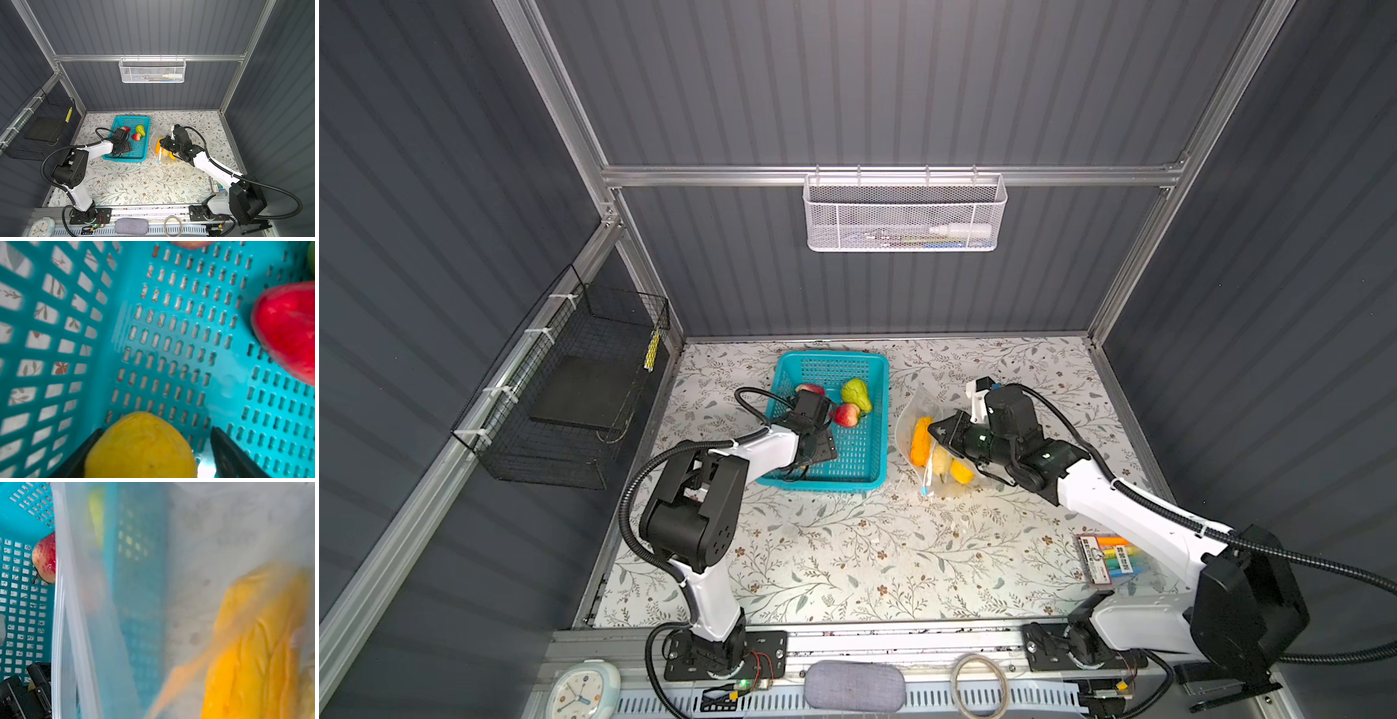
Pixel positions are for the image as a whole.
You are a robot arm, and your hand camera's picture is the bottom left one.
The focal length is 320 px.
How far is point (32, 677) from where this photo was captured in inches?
11.47

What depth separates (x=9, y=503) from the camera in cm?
39.7

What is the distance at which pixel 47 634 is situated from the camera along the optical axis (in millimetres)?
435

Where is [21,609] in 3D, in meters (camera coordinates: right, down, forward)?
(-0.185, 0.011, 0.413)

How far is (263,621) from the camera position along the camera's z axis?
0.581 ft

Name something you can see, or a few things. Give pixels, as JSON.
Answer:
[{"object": "zip-top bag", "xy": [202, 534]}]

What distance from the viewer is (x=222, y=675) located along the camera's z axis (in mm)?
173

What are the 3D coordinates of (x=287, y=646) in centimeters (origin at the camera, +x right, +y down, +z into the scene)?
(6.4, 2.3, 17.9)

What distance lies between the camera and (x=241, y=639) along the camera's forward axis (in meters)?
0.17

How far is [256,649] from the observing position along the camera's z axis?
17.3 cm

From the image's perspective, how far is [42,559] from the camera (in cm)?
38.8
